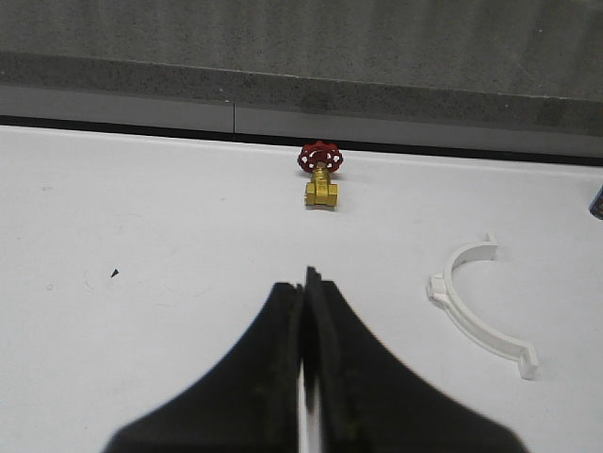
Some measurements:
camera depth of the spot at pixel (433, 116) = 22 in.
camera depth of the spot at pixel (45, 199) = 19 in.
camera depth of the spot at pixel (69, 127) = 23 in.
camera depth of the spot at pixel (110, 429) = 12 in.
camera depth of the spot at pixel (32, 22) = 23 in.
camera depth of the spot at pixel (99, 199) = 19 in.
